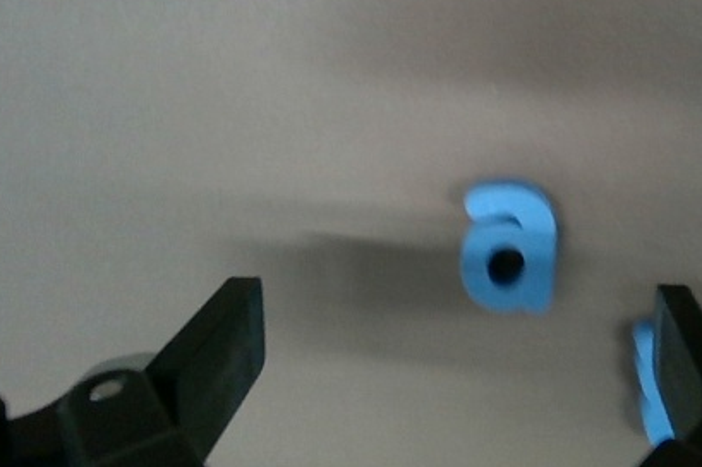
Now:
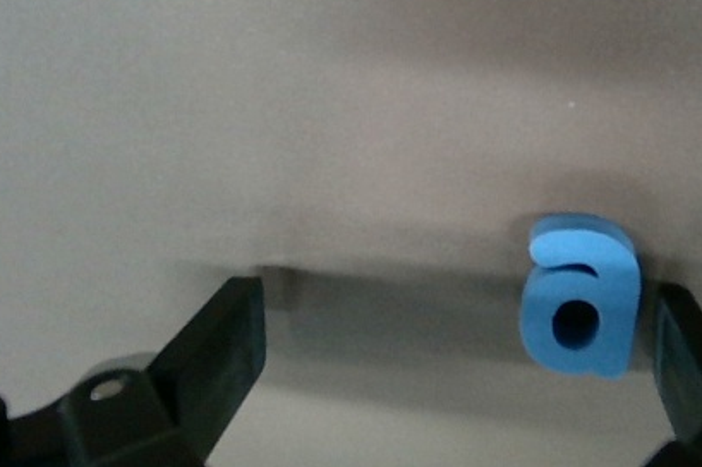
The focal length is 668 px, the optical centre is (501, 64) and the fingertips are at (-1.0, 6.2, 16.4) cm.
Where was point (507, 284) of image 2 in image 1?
[449, 240]
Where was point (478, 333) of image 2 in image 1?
[428, 283]
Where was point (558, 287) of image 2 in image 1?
[490, 237]
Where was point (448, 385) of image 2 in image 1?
[412, 334]
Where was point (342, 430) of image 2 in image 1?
[324, 381]
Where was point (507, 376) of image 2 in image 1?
[457, 322]
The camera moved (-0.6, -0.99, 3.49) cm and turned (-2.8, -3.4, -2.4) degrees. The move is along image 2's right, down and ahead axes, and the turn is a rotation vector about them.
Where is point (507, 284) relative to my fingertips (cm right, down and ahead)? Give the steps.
In image 1: (449, 240)
Lens distortion: small
Without the rotation = (449, 240) rotated by (2.8, 3.4, 2.4) degrees = (483, 204)
Disparity in y = 204 - 284 = -80 px
Pixels from centre = 204 - 64 = 140 px
Depth = (focal length × move down - pixels from centre × move ahead) / disparity = (668 × (-0.99) - 140 × 3.49) / (-80) = (-661.32 - 488.6) / (-80) = -1149.92 / (-80) = 14.4 cm
Right of the camera = (x - centre x) × depth / focal length = (507 - 501) × 14.4 / 668 = 0.1 cm
Down from the camera = (y - centre y) × depth / focal length = (284 - 64) × 14.4 / 668 = 4.7 cm
Offset = (right, down, depth) - fingertips = (0.1, 4.7, 14.4) - (-1.0, 6.2, 16.4) = (1.1, -1.5, -2.0) cm
If I closed now, would that point be between the fingertips? maybe
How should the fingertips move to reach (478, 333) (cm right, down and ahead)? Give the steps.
In image 1: (428, 283)
Lens distortion: small
Without the rotation = (428, 283) rotated by (2.8, 3.4, 2.4) degrees = (460, 244)
Disparity in y = 244 - 333 = -89 px
Pixels from centre = 244 - 64 = 180 px
Depth = (focal length × move down - pixels from centre × move ahead) / disparity = (668 × (-0.99) - 180 × 3.49) / (-89) = (-661.32 - 628.2) / (-89) = -1289.52 / (-89) = 14.5 cm
Right of the camera = (x - centre x) × depth / focal length = (478 - 501) × 14.5 / 668 = -0.5 cm
Down from the camera = (y - centre y) × depth / focal length = (333 - 64) × 14.5 / 668 = 5.8 cm
Offset = (right, down, depth) - fingertips = (-0.5, 5.8, 14.5) - (-1.0, 6.2, 16.4) = (0.5, -0.4, -1.9) cm
If I closed now, would that point be between the fingertips? yes
